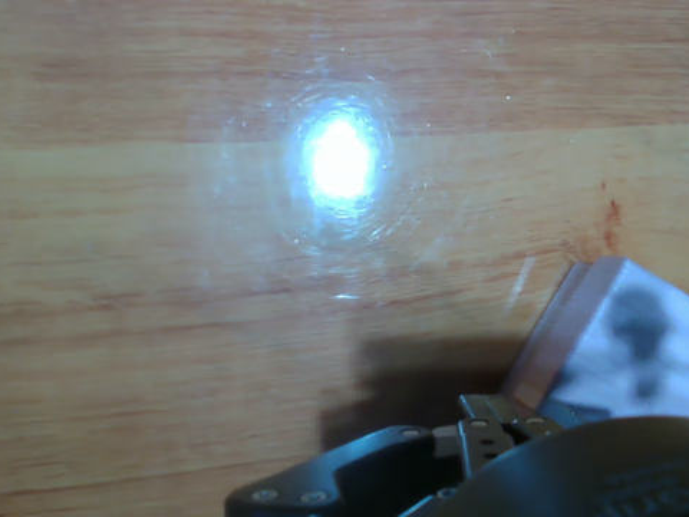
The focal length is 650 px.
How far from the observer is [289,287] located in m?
0.36

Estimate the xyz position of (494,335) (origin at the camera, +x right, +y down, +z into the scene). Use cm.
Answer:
(8.5, 4.3, 36.3)

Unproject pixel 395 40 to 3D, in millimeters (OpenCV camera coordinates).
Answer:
(28, -120, 359)

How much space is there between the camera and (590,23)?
0.36 m

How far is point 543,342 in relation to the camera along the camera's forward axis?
1.073 feet

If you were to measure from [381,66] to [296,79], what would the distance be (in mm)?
47

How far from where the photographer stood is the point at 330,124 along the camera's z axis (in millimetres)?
361

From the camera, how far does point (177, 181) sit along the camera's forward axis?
0.36 metres

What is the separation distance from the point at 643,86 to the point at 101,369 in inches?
13.38

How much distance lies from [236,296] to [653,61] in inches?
10.53

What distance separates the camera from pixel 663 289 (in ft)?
0.93

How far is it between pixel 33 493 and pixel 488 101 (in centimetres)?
33.3

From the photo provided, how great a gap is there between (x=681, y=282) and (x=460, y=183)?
0.14m

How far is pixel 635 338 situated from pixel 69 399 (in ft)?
0.97

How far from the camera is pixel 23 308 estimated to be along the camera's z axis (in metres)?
0.36

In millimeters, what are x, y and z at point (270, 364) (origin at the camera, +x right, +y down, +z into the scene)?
(-41, 59, 364)

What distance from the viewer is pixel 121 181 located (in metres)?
0.36

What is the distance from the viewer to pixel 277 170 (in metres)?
0.36
